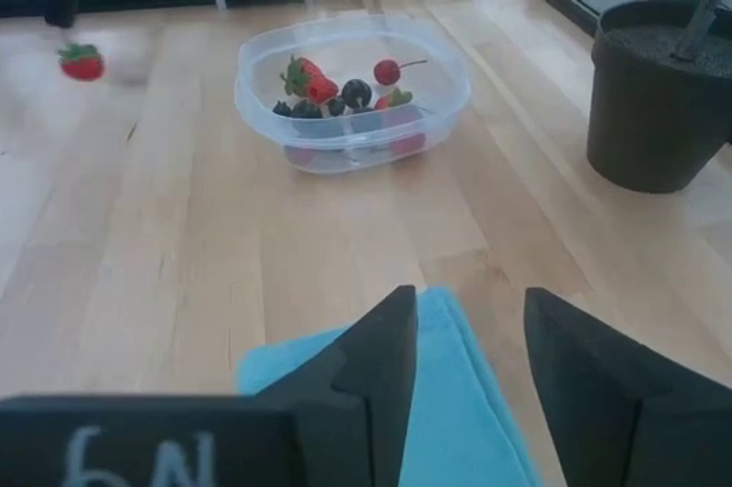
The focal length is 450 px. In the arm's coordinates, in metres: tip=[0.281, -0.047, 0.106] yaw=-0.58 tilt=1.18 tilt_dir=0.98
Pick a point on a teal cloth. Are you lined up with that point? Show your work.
Teal cloth: at (466, 454)
Where the gripper would land if lowered vertically: (454, 465)
Offset right in the picture ≈ 0.004 m
Offset up in the picture ≈ 0.004 m
Picture right, in the arm's axes = (cos(yaw), sin(yaw)) = (cos(-0.58), sin(-0.58)) = (0.836, -0.548)
Picture up, in the arm's axes = (-sin(yaw), cos(yaw)) = (0.548, 0.836)
Move = offset right × picture right + offset up × picture up = 0.004 × (0.836, -0.548) + 0.004 × (0.548, 0.836) = (0.006, 0.001) m
Goal = tip + move = (0.281, -0.047) + (0.006, 0.001) = (0.287, -0.046) m
Distance to move = √(0.006² + 0.001²) = 0.006 m
Lined up (within 0.02 m)? 0.006 < 0.02, so yes
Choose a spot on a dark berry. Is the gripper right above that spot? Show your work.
Dark berry: at (357, 89)
Where the gripper would land if lowered vertically: (454, 465)
Offset right in the picture ≈ -0.070 m
Offset up in the picture ≈ 0.288 m
Picture right, in the arm's axes = (cos(yaw), sin(yaw)) = (cos(-0.58), sin(-0.58)) = (0.836, -0.548)
Picture up, in the arm's axes = (-sin(yaw), cos(yaw)) = (0.548, 0.836)
Move = offset right × picture right + offset up × picture up = -0.070 × (0.836, -0.548) + 0.288 × (0.548, 0.836) = (0.099, 0.279) m
Goal = tip + move = (0.281, -0.047) + (0.099, 0.279) = (0.380, 0.232) m
Distance to move = √(0.099² + 0.279²) = 0.296 m
Lined up (within 0.02 m)? 0.296 ≥ 0.02, so no
